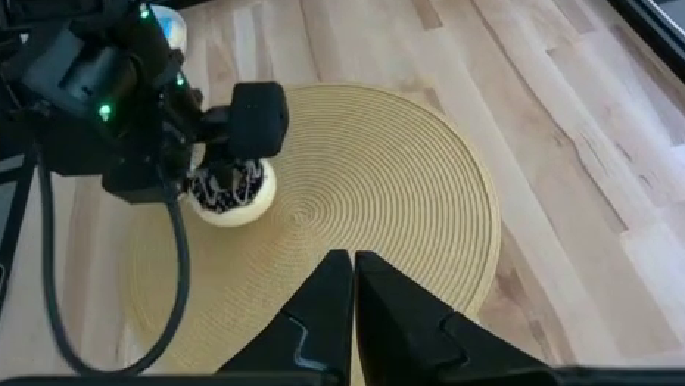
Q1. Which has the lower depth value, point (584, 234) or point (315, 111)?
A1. point (584, 234)

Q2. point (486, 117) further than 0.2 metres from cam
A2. yep

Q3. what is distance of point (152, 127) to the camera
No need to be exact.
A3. 0.33 metres

